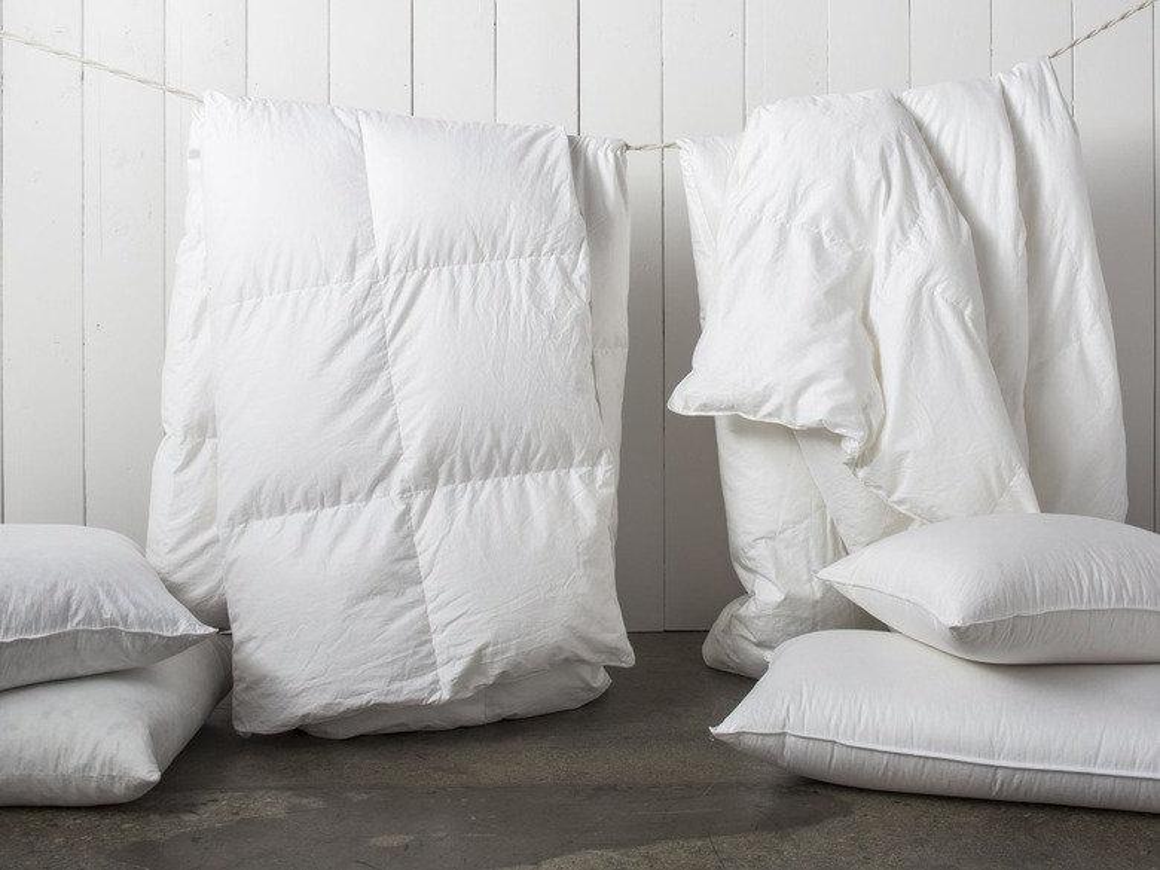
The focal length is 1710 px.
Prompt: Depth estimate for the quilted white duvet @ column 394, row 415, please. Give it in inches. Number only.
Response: 114.7

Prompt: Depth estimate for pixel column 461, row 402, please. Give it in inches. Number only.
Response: 115.1

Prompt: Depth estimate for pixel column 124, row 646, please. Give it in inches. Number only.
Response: 103.8

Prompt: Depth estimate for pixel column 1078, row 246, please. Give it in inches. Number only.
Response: 123.6

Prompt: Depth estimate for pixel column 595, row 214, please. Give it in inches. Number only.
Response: 125.7

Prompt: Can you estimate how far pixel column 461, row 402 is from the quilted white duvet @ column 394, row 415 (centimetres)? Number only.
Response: 11.6

